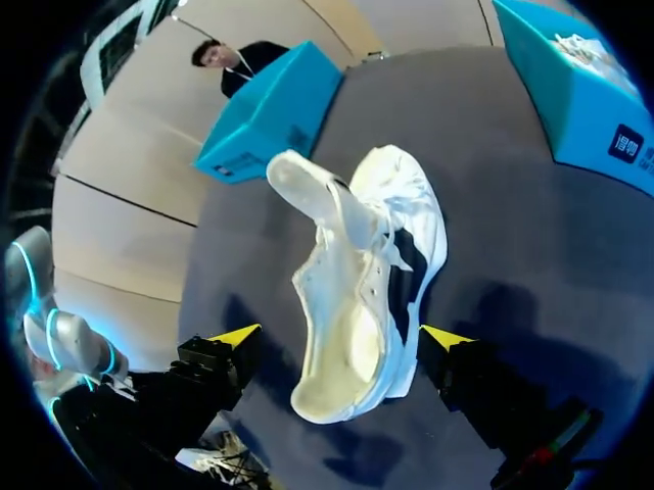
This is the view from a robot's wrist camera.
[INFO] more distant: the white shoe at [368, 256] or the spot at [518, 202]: The spot at [518, 202].
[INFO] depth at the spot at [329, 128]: 38 centimetres.
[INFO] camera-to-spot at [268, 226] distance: 40 centimetres.
